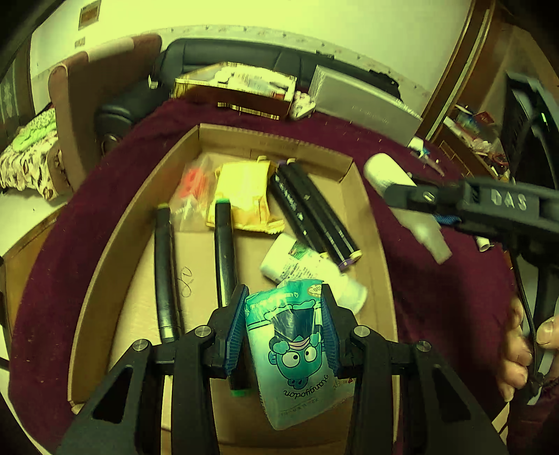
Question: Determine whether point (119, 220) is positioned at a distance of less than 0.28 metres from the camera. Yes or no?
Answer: yes

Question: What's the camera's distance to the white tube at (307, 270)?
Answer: Approximately 0.140 metres.

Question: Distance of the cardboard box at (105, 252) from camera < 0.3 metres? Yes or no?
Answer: yes

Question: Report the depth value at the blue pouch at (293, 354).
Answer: It's about 0.091 metres away.

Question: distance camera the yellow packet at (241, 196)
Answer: It's roughly 0.179 metres from the lens.

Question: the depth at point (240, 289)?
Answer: 0.110 metres, roughly.

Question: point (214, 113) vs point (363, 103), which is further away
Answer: That would be point (363, 103).

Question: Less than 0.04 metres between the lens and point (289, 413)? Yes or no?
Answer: no

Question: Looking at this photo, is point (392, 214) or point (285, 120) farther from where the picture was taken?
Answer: Point (285, 120) is the farther one.

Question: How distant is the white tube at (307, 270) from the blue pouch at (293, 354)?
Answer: 0.060 metres or so.

